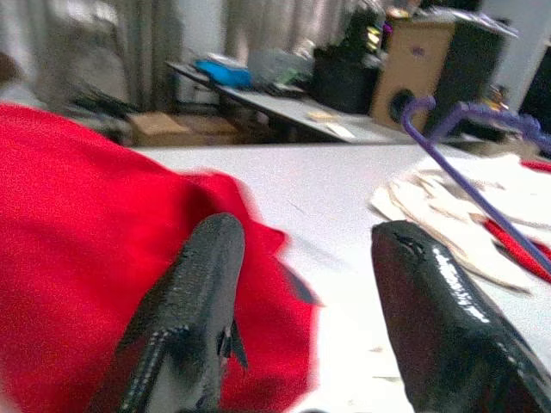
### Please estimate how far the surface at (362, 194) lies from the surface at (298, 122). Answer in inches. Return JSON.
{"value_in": 20.3}

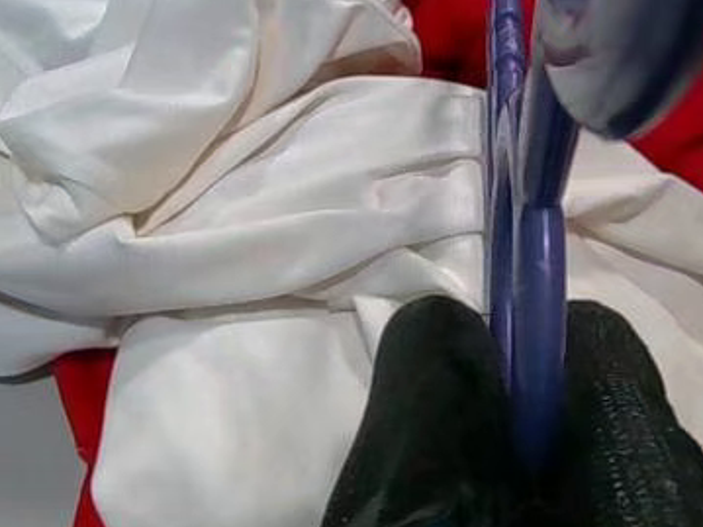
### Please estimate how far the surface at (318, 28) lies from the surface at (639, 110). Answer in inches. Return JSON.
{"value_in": 8.0}

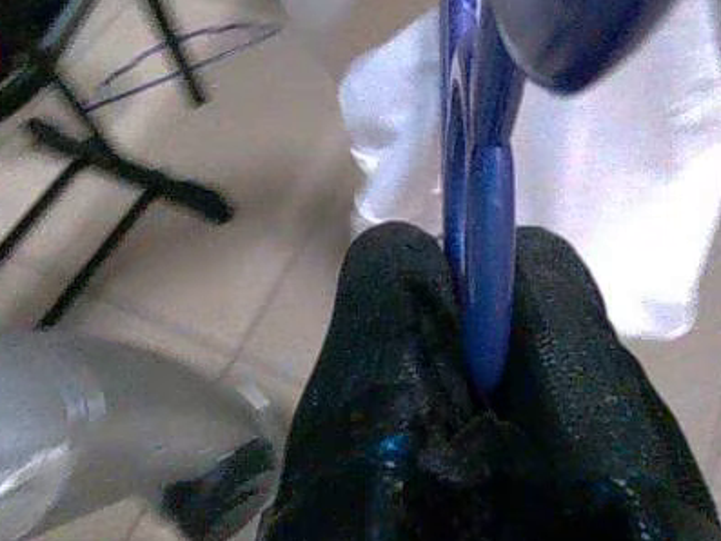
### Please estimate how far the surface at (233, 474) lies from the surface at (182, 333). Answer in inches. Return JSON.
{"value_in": 18.1}

